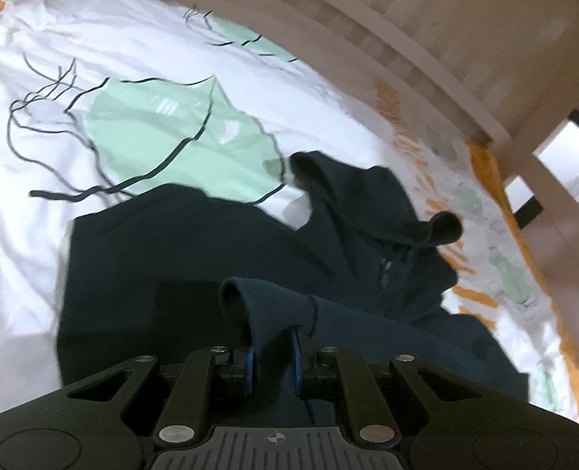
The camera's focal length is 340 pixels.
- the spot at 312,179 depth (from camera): 13.1 inches.
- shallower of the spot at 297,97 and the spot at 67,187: The spot at 67,187.
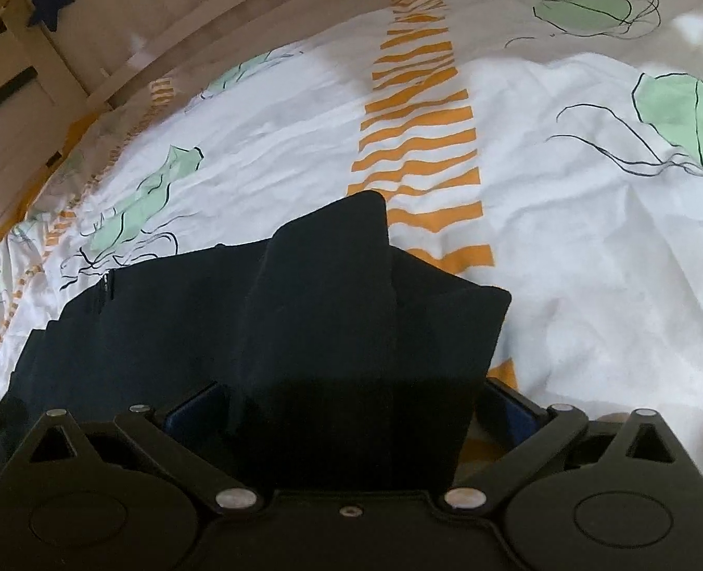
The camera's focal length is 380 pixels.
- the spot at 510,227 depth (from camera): 6.7 inches.
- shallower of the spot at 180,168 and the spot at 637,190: The spot at 637,190.
